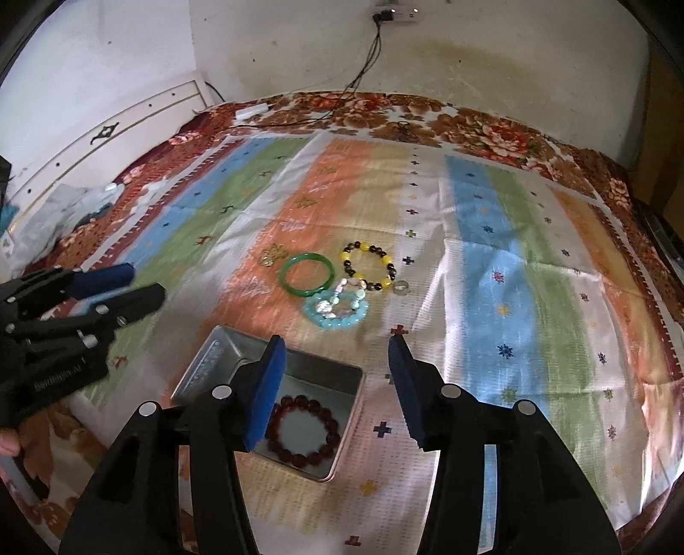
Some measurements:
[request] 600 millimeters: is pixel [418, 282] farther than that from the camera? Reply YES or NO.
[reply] NO.
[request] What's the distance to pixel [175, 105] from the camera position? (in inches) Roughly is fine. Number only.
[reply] 32
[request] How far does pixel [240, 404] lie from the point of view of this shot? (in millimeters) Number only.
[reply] 73
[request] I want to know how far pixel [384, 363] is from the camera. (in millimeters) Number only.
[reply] 257
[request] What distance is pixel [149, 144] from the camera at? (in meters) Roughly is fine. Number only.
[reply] 0.76
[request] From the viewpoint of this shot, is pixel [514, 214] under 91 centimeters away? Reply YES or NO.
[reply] YES.
